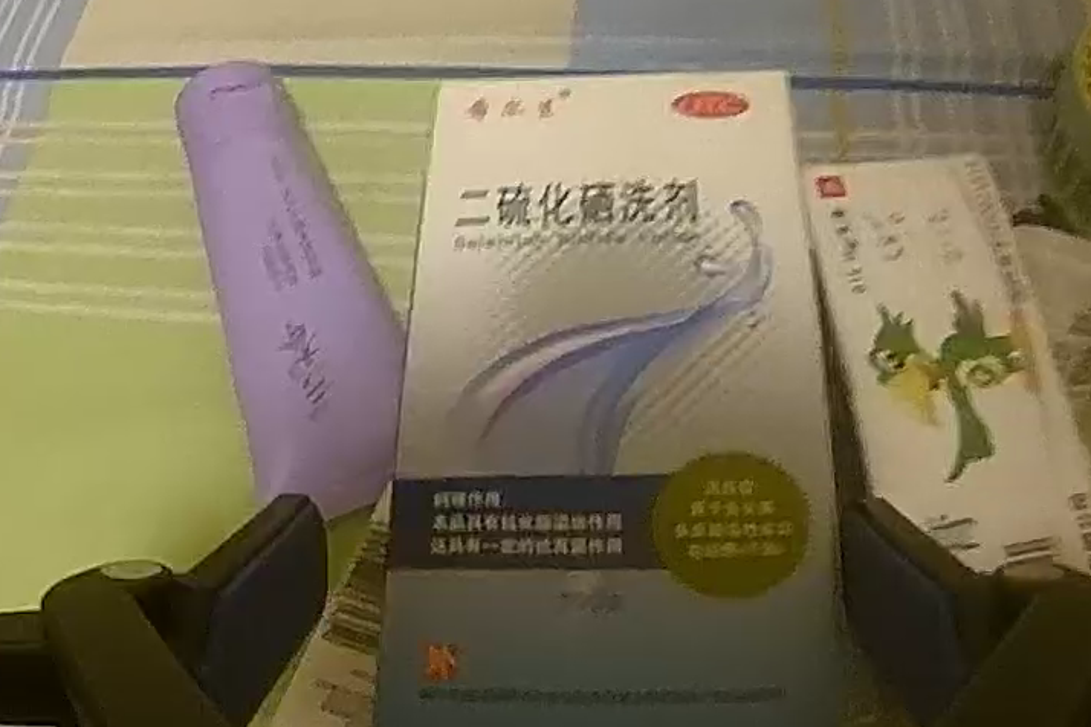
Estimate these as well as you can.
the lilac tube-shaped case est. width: 36 millimeters
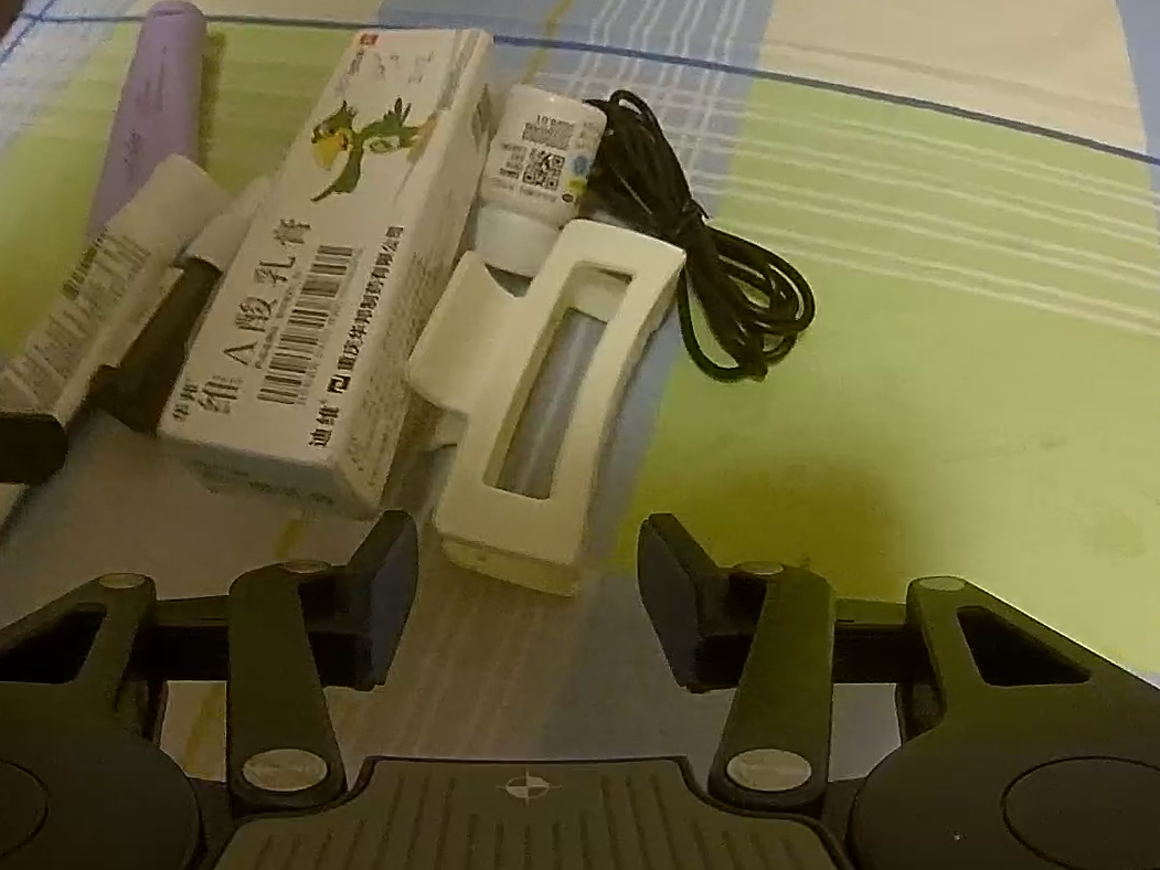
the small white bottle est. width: 26 millimeters
